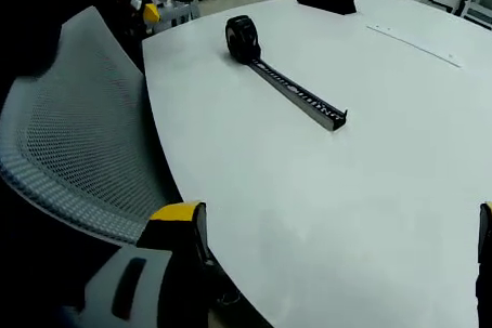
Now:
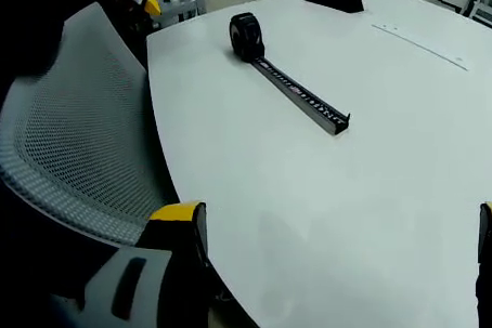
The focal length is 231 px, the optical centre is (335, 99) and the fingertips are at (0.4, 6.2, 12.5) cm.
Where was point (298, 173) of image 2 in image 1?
[299, 169]
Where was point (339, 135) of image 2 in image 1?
[337, 132]
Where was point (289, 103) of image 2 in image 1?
[287, 102]
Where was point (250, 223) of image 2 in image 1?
[251, 222]
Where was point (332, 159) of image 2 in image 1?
[330, 157]
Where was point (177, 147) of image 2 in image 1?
[177, 148]
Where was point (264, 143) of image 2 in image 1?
[264, 141]
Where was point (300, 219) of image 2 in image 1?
[301, 218]
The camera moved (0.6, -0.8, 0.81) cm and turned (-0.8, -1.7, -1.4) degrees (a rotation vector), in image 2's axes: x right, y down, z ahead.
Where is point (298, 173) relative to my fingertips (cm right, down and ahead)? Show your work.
Match in image 1: (299, 169)
Lens distortion: small
Corrected for the turn = (299, 169) rotated by (0.8, 1.7, 1.4) degrees = (304, 164)
Parallax in y = 164 - 173 = -9 px, too small to triangulate
Depth by eye ≈ 24.9 cm
Right of the camera ≈ -4.2 cm
Down from the camera ≈ 8.4 cm
Offset = (right, down, depth) - fingertips = (-4.2, 8.4, 24.9) - (0.4, 6.2, 12.5) = (-4.6, 2.2, 12.4) cm
If I closed now, would that point be between the fingertips? no
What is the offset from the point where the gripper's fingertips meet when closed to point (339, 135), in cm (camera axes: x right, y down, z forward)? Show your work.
Match in image 1: (337, 132)
Lens distortion: small
Corrected for the turn = (337, 132) rotated by (0.8, 1.7, 1.4) degrees = (343, 129)
Parallax in y = 129 - 135 = -6 px, too small to triangulate
Depth by eye ≈ 30.0 cm
Right of the camera = (x - centre x) · depth / focal length = (339 - 335) · 30.0 / 231 = 0.5 cm
Down from the camera = (y - centre y) · depth / focal length = (135 - 99) · 30.0 / 231 = 4.7 cm
Offset = (right, down, depth) - fingertips = (0.5, 4.7, 30.0) - (0.4, 6.2, 12.5) = (0.1, -1.5, 17.5) cm
If I closed now, would that point be between the fingertips? no
